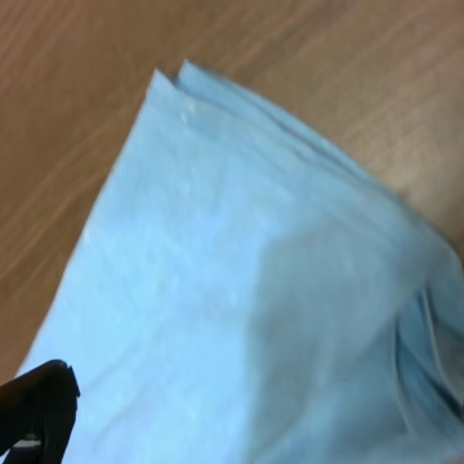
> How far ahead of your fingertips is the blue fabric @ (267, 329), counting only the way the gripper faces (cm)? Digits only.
8.5
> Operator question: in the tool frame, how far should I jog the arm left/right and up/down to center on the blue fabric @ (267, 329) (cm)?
0.2 to the left; 5.0 down
